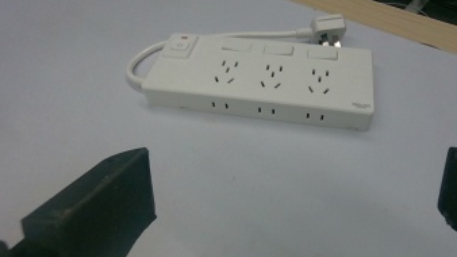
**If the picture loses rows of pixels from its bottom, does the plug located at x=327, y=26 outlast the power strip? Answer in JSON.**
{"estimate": "yes"}

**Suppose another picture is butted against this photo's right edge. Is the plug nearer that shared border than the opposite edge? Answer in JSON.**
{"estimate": "yes"}

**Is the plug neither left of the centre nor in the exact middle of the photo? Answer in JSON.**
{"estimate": "yes"}

